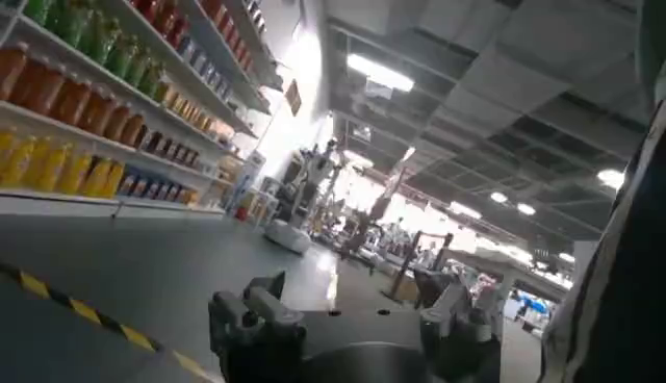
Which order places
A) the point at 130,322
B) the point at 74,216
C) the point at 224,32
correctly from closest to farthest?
1. the point at 130,322
2. the point at 74,216
3. the point at 224,32

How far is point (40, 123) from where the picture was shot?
151.6cm

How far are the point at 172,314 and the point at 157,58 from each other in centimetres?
166.9

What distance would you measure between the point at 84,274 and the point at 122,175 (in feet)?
4.180

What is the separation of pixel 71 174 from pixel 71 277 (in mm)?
801

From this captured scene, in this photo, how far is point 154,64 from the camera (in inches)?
83.41

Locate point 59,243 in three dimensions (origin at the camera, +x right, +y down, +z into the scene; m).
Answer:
(-1.139, 0.183, 1.400)

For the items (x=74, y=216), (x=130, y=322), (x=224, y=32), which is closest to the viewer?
(x=130, y=322)

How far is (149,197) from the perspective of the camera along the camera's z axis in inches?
107.74

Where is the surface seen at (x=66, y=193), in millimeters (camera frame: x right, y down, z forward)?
(-1373, -26, 1726)

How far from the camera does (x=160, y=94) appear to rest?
2264 mm

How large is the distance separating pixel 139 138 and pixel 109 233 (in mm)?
750

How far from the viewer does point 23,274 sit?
104.7 cm

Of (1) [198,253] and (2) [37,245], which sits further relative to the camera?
(1) [198,253]

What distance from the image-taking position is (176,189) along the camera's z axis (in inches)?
126.75

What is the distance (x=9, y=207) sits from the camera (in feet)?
4.747

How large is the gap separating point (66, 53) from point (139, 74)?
52.8 cm

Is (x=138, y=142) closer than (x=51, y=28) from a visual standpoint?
No

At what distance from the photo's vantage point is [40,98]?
142.4cm

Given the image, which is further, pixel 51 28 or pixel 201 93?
pixel 201 93

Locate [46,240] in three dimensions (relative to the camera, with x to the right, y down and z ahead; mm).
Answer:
(-1162, 170, 1362)

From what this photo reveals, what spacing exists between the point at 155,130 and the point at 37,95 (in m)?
1.140

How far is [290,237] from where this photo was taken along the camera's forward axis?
4.893m
